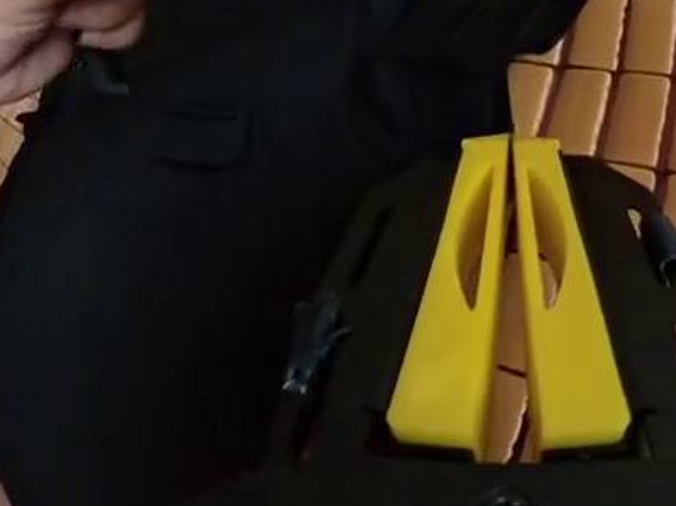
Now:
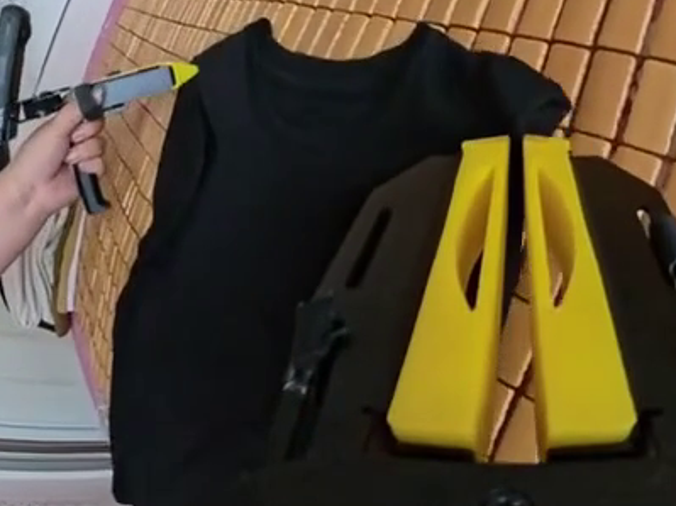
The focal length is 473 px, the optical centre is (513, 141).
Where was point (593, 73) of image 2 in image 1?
out of view
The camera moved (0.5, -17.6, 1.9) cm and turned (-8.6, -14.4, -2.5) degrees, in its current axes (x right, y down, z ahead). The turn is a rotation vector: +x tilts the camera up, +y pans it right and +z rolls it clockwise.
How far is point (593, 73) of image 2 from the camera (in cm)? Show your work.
Same point in image 1: out of view, so can't triangulate
Depth ≈ 20.5 cm
